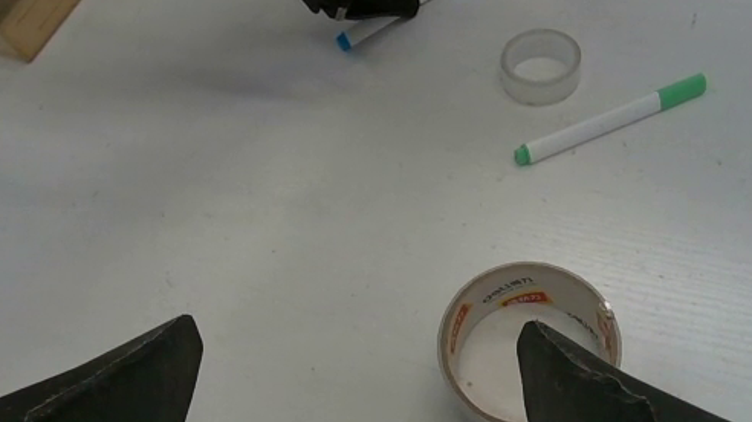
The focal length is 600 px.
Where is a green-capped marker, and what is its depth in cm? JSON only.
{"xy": [610, 121], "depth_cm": 36.5}
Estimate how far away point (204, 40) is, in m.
0.497
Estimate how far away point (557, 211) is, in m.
0.354
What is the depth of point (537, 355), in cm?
13.6
